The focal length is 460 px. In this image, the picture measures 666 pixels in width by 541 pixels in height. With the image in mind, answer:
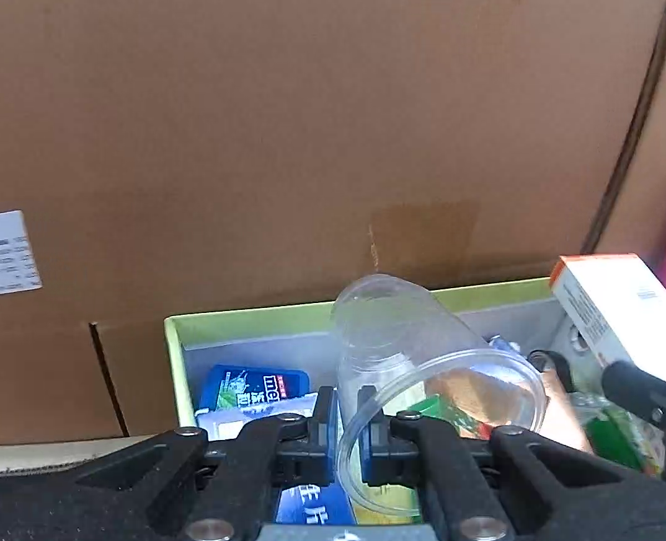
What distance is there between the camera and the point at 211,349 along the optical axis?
0.760ft

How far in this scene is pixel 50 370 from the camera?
0.228 m

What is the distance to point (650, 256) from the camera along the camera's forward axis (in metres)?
0.334

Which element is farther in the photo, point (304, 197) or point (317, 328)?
point (317, 328)

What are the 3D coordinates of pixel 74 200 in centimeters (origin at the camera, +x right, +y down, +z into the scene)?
(-11.6, -3.2, 18.3)

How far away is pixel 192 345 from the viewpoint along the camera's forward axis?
0.745ft

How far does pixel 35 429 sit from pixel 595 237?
42.2cm

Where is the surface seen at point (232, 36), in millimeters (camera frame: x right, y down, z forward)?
(-41, -95, 167)

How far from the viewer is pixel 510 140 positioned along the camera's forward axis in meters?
0.240

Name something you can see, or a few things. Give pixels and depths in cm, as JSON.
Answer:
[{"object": "green-rimmed tray", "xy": [252, 312], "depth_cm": 23.2}]

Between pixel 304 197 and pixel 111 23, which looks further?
pixel 304 197

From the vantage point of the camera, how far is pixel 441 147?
22.9 centimetres

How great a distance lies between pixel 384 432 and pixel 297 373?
0.131m

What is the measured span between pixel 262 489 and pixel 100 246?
169 mm

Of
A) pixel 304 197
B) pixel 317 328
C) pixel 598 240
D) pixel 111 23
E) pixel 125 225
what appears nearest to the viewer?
pixel 111 23

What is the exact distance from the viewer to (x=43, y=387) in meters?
0.232

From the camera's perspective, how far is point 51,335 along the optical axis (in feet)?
0.708

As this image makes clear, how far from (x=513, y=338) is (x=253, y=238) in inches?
7.48
